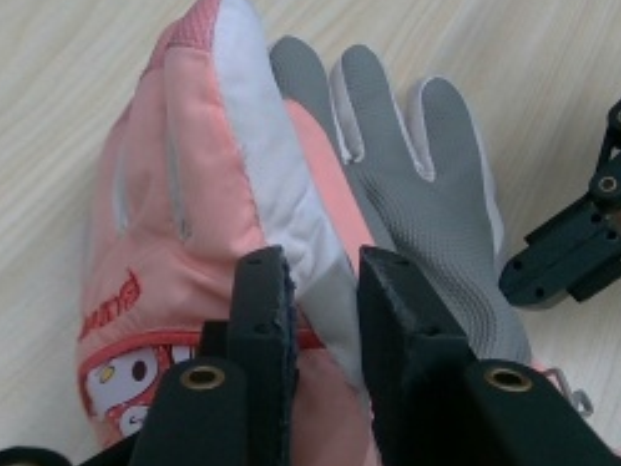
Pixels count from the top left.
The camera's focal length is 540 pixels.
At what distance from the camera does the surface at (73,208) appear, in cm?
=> Its depth is about 20.0cm.
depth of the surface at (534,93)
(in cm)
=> Estimated at 28.0cm.
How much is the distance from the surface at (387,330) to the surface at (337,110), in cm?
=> Roughly 14.7cm in a straight line.
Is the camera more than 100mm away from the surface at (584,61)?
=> yep
